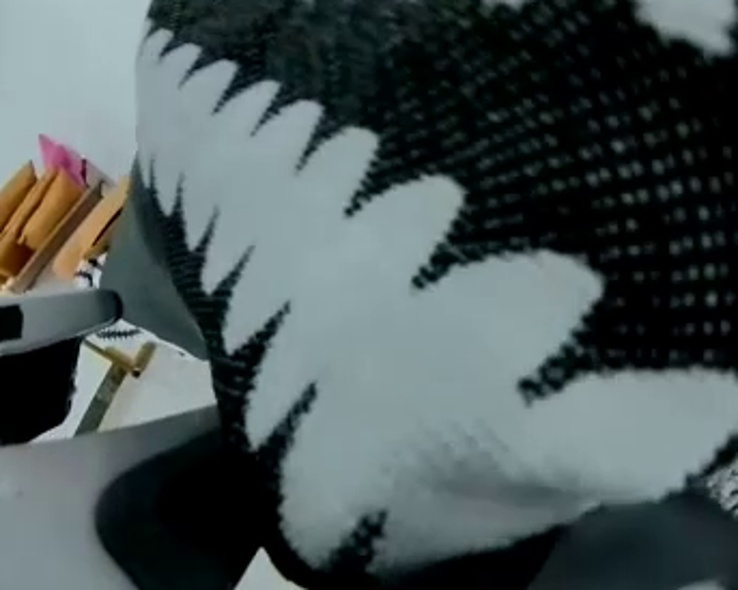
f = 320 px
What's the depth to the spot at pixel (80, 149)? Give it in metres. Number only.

1.256

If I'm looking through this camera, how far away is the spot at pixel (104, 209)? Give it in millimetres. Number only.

773

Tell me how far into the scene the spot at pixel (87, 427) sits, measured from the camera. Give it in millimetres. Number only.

1279

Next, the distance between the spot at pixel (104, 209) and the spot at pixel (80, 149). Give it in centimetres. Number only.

104.6

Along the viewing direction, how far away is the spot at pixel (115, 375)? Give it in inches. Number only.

55.9

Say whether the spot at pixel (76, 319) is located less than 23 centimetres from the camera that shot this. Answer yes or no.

yes

